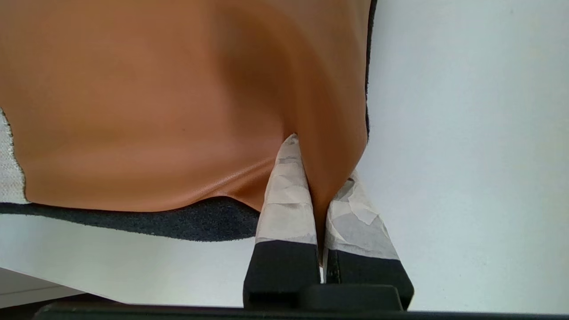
The point at (382, 34) sits 19.8 cm from the camera.
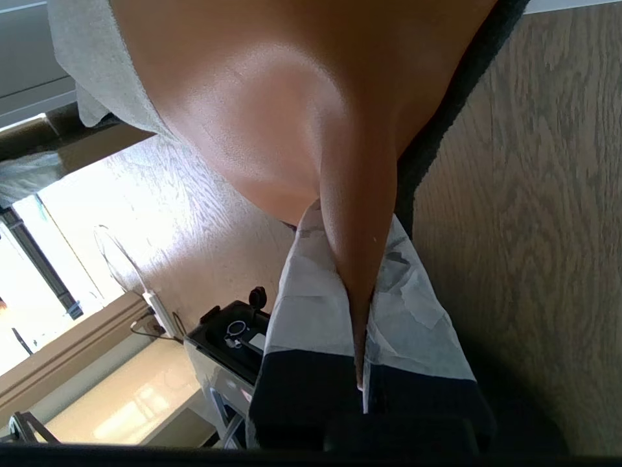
The point at (587, 37) sits 31.0 cm from the camera.
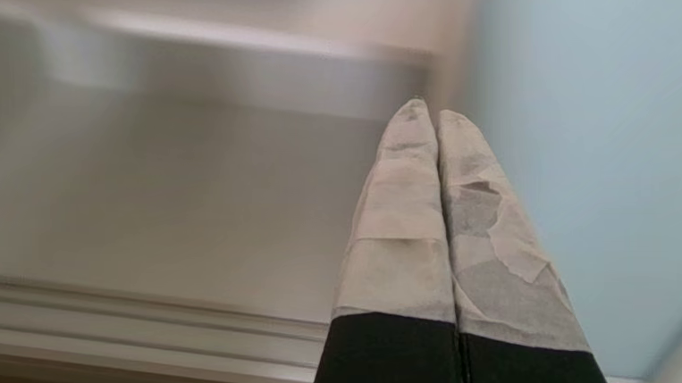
The point at (248, 56) sits 100.7 cm from the camera.
